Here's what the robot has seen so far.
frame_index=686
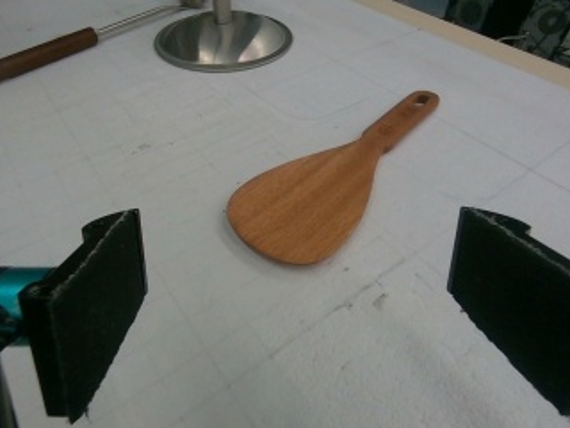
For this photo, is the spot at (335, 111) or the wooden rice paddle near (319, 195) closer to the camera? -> the wooden rice paddle near (319, 195)
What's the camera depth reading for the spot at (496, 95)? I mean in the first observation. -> about 34.9 cm
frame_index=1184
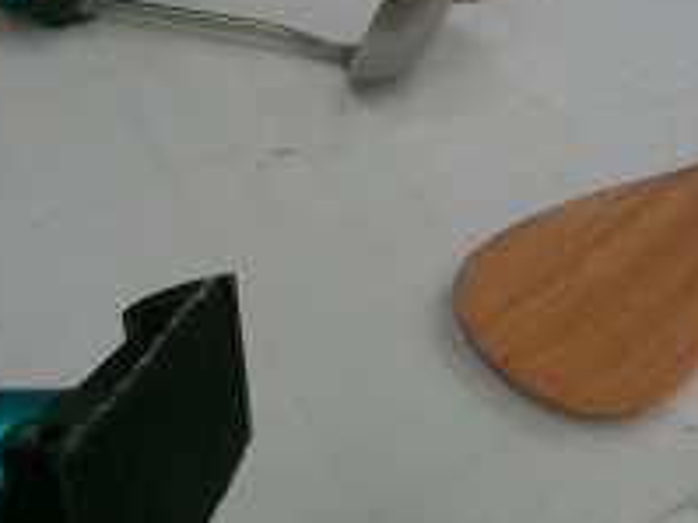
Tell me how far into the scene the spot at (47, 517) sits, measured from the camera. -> about 6.6 cm
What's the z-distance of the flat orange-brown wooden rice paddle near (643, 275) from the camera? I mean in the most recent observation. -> about 22.4 cm
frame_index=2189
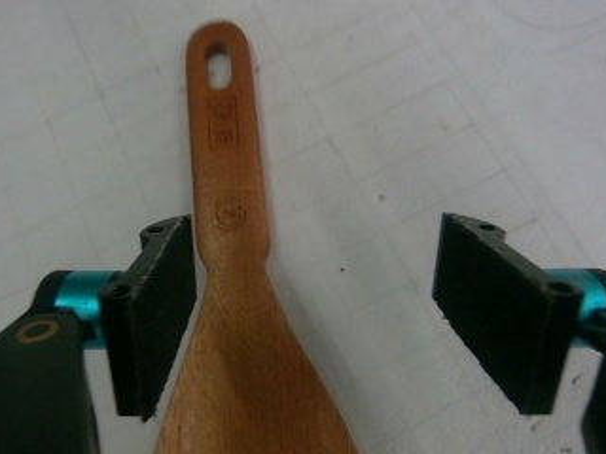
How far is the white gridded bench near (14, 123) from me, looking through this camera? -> about 15.6 cm
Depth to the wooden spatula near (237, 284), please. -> about 13.4 cm
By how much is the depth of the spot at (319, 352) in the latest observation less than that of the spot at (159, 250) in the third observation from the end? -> 8.5 cm
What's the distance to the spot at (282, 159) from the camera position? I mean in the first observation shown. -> about 28.0 cm
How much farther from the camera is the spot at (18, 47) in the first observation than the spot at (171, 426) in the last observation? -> 26.8 cm
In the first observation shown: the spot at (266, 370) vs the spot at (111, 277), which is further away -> the spot at (266, 370)
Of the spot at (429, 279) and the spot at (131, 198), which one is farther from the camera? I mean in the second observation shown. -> the spot at (131, 198)
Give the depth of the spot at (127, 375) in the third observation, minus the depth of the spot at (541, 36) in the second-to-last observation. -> -26.6 cm
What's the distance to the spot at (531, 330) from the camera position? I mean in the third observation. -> about 7.3 cm
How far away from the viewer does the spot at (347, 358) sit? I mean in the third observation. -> about 13.6 cm
